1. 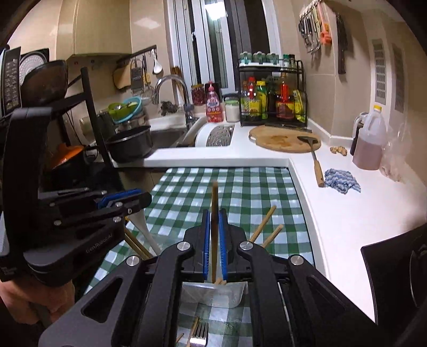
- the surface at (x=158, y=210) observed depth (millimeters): 466
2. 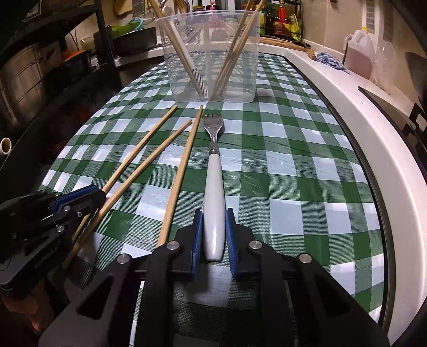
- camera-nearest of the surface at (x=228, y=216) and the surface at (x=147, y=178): surface at (x=228, y=216)
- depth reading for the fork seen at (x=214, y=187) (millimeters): 135
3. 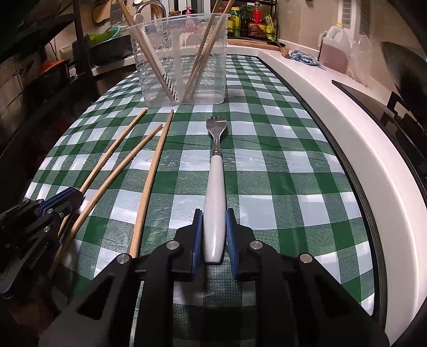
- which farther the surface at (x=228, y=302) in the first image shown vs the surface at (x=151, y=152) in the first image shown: surface at (x=151, y=152) in the first image shown
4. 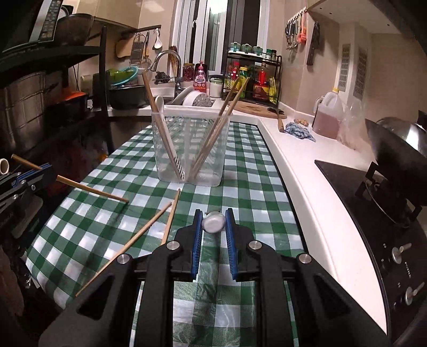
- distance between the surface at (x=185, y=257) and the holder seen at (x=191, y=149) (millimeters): 258
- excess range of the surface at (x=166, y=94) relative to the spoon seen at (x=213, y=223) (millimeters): 1073
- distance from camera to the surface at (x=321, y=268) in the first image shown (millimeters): 215
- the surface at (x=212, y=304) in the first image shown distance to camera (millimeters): 226
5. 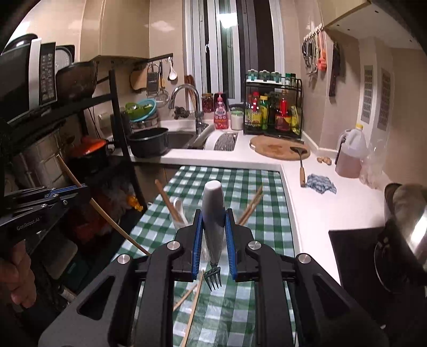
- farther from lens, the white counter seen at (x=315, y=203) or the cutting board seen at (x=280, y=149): cutting board
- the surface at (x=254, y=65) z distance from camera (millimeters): 1039
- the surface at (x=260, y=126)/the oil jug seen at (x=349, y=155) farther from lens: surface at (x=260, y=126)
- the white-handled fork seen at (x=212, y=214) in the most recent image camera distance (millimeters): 108
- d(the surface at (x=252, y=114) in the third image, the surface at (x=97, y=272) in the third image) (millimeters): 270
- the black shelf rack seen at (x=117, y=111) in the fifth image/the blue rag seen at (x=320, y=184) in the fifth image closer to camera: blue rag
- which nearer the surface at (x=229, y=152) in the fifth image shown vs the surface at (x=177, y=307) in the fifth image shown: surface at (x=177, y=307) in the fifth image shown
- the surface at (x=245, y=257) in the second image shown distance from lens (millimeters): 73
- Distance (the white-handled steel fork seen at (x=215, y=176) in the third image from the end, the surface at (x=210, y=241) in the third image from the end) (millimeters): 58
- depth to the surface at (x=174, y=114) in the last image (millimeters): 1106
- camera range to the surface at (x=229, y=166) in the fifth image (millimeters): 771
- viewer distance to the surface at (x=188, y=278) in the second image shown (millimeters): 65
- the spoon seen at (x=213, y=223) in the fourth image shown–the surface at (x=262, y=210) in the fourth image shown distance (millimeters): 216
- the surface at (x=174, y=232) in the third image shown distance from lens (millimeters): 122
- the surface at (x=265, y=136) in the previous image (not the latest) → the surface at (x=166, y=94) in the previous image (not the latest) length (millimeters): 983
